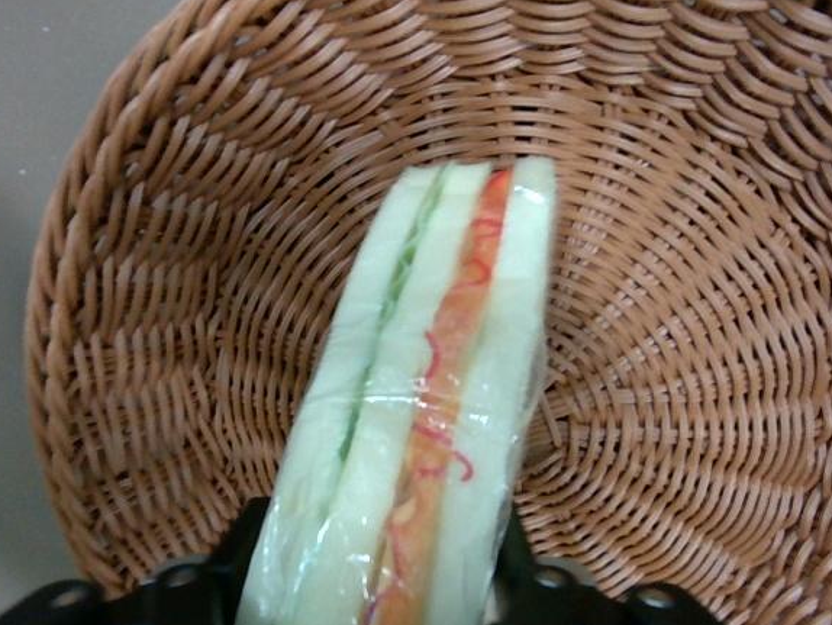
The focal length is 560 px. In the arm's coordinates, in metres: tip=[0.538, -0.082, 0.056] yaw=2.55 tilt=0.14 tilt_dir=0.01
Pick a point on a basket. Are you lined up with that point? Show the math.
Basket: pixel (683, 276)
Spot straight below the gripper: (384, 521)
Offset right in the image: about 0.090 m
Offset up in the image: about 0.067 m
Image right, in the arm's axes = (cos(yaw), sin(yaw)) = (cos(2.55), sin(2.55)) = (-0.830, 0.558)
Image up, in the arm's axes = (-sin(yaw), cos(yaw)) = (-0.558, -0.830)
Move = offset right * image right + offset up * image up = 0.090 * (-0.830, 0.558) + 0.067 * (-0.558, -0.830) = (-0.112, -0.005) m
Goal = tip + move = (0.538, -0.082) + (-0.112, -0.005) = (0.426, -0.087) m
Length of the move = sqrt((-0.112)^2 + (-0.005)^2) = 0.112 m
Lined up (within 0.02 m)? 0.112 >= 0.02, so no
